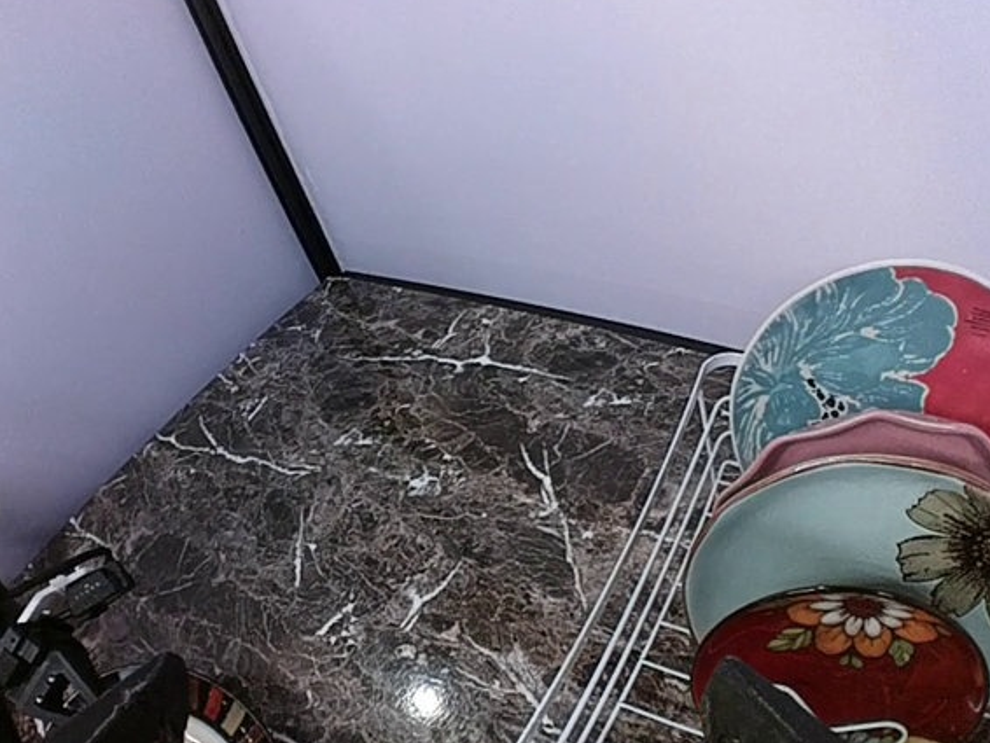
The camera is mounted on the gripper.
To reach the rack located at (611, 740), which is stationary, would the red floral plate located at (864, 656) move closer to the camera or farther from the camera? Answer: farther
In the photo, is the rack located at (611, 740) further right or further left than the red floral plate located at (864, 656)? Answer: left
